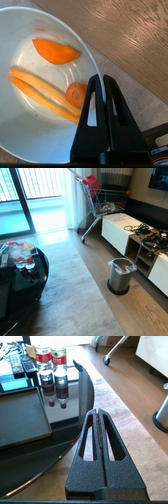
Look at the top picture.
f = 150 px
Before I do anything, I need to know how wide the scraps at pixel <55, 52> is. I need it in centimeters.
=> Around 2.0 centimeters across.
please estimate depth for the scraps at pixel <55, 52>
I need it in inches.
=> Roughly 5.4 inches from the viewpoint.
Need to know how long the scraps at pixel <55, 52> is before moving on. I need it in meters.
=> Estimated 0.040 meters.
